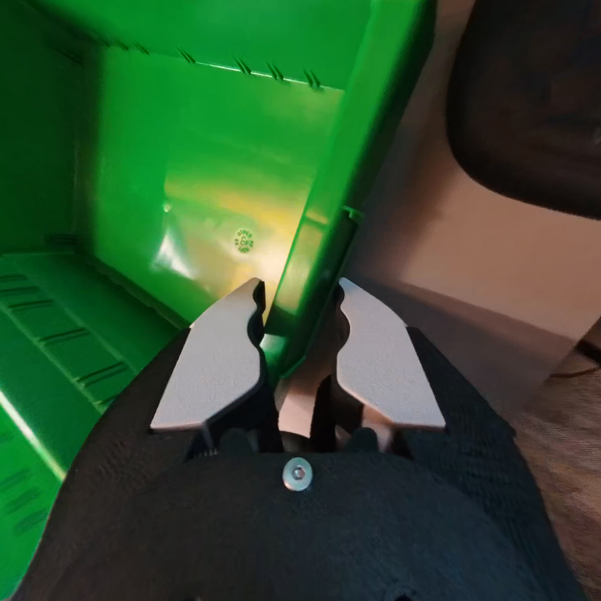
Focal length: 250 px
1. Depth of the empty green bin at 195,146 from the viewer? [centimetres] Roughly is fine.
17 cm.
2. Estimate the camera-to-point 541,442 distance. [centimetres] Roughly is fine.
73 cm.
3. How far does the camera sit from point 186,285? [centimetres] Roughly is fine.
20 cm.
